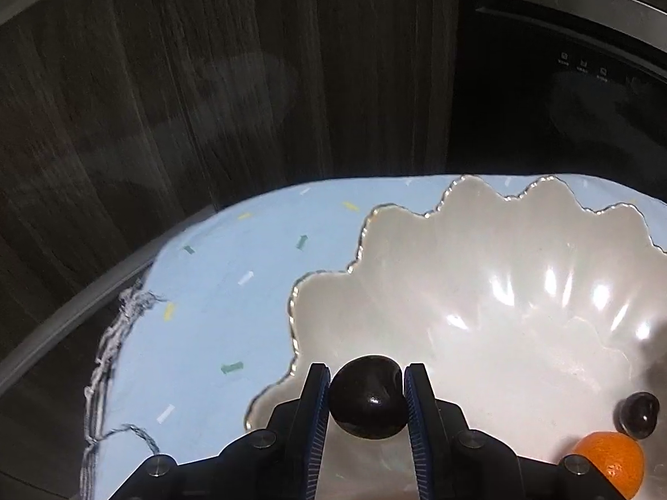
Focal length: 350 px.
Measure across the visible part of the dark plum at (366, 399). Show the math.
Actual size ~ 2.8 cm
Opposite edges: (360, 357), (373, 440)
Apparent size = sqrt((373 - 360)**2 + (440 - 357)**2) = 84 px
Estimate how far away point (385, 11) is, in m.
0.367
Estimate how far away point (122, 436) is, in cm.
16.4
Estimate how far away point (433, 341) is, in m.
0.198
